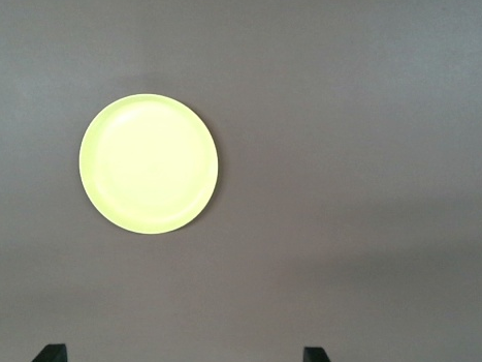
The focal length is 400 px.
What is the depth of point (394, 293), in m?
0.575
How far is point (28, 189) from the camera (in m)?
0.563
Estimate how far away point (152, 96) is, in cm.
52.1
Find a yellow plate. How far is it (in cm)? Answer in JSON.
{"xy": [148, 162], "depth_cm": 54.5}
